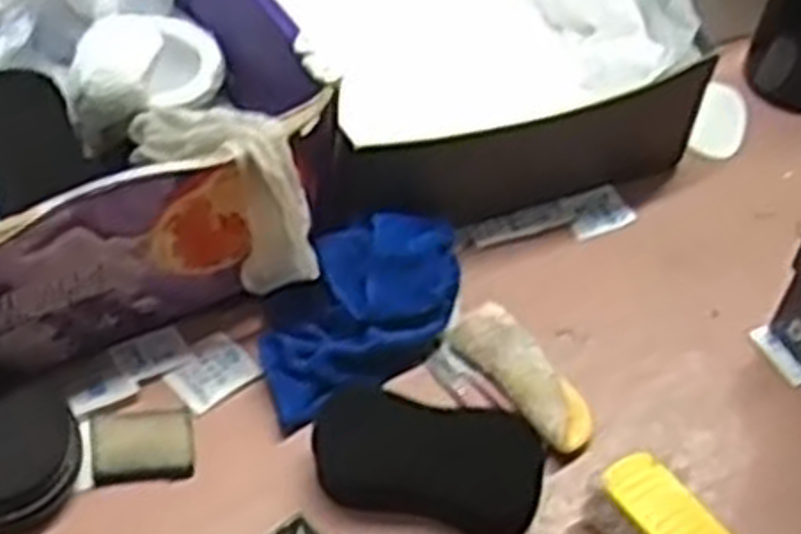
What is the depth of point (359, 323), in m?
0.706
